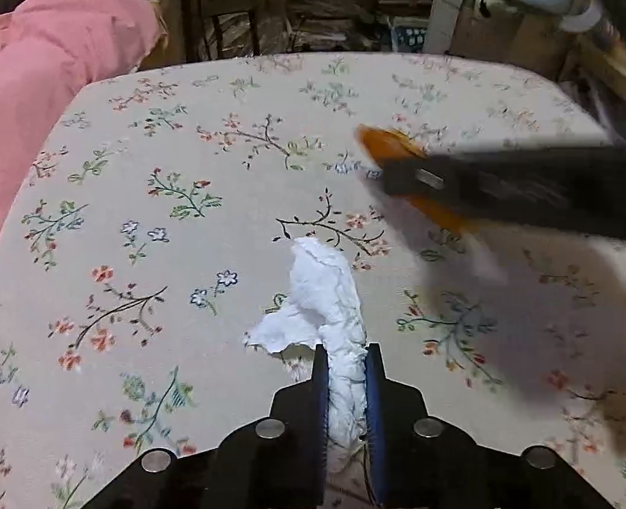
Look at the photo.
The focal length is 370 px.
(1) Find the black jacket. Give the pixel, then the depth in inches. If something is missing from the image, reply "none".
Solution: none
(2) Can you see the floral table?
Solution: Yes.
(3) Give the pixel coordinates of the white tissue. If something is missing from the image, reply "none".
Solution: <329, 305>
